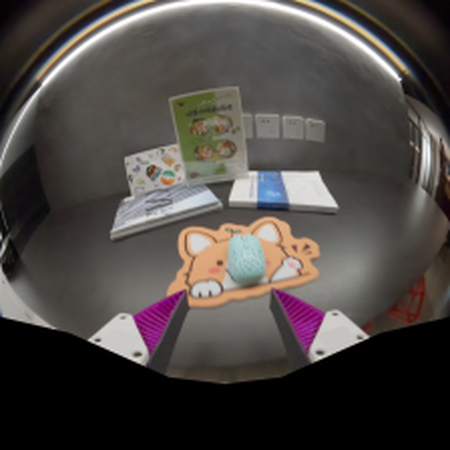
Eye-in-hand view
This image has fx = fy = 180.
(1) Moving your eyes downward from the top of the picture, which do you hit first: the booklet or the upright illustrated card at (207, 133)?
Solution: The upright illustrated card
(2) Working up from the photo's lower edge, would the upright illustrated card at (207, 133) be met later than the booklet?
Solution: Yes
